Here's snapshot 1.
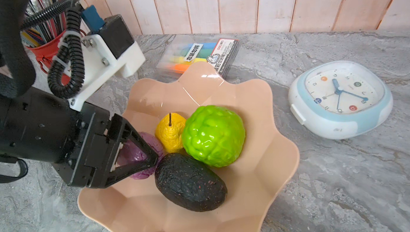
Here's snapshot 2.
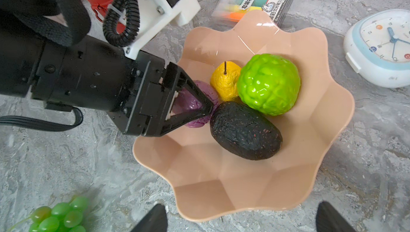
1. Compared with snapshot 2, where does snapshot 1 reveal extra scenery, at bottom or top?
top
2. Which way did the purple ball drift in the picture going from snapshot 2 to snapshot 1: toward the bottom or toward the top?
toward the bottom
